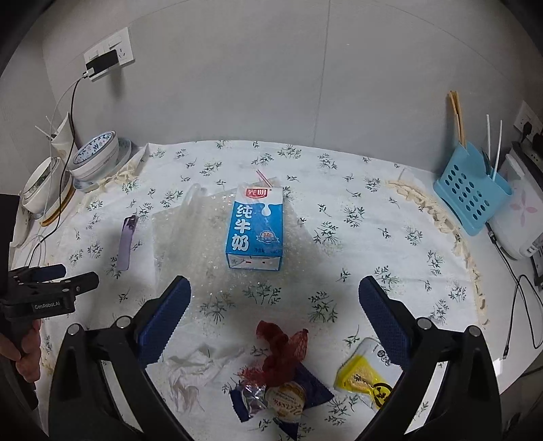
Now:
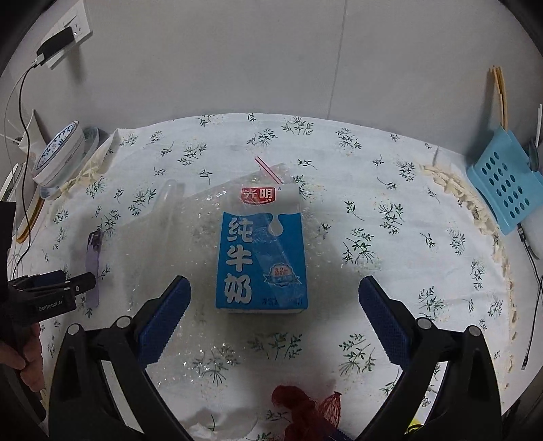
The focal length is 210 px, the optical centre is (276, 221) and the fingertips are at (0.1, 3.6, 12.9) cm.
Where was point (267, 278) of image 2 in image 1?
[258, 237]
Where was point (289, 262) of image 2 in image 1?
[273, 230]
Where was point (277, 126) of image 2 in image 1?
[274, 152]
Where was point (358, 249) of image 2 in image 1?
[325, 235]
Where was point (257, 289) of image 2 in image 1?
[252, 243]
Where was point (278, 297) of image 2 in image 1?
[264, 248]
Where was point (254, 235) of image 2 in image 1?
[252, 215]
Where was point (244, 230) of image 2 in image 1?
[247, 211]
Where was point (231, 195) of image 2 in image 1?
[239, 193]
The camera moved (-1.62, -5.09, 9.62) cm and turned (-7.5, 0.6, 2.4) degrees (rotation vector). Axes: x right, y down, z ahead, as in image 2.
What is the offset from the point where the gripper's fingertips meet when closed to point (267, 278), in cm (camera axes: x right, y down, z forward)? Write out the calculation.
In image 1: (258, 237)
Lens distortion: small
With the camera's turn undone = (258, 237) rotated by (7.5, -0.6, -2.4) degrees = (256, 210)
Disparity in y = 210 − 278 = -68 px
Pixels from centre = 210 − 221 = -11 px
Depth = (focal length × move down − pixels from centre × move ahead) / disparity = (210 × (-5.09) − (-11) × 9.62) / (-68) = (-1068.9 − (-105.82)) / (-68) = -963.08 / (-68) = 14.2 cm
Right of the camera ≈ -0.7 cm
Down from the camera ≈ 4.0 cm
Offset = (right, down, depth) − fingertips = (-0.7, 4.0, 14.2) − (0.1, 3.6, 12.9) = (-0.8, 0.4, 1.3) cm
If I closed now, would that point be between the fingertips? maybe
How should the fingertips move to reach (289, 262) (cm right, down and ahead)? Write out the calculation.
In image 1: (273, 230)
Lens distortion: small
With the camera's turn undone = (273, 230) rotated by (7.5, -0.6, -2.4) degrees = (271, 203)
Disparity in y = 203 − 262 = -59 px
Pixels from centre = 203 − 221 = -18 px
Depth = (focal length × move down − pixels from centre × move ahead) / disparity = (210 × (-5.09) − (-18) × 9.62) / (-59) = (-1068.9 − (-173.16)) / (-59) = -895.74 / (-59) = 15.2 cm
Right of the camera = (x − centre x) × depth / focal length = (289 − 276) × 15.2 / 210 = 0.9 cm
Down from the camera = (y − centre y) × depth / focal length = (262 − 221) × 15.2 / 210 = 3.0 cm
Offset = (right, down, depth) − fingertips = (0.9, 3.0, 15.2) − (0.1, 3.6, 12.9) = (0.8, -0.6, 2.3) cm
If I closed now, would that point be between the fingertips? no
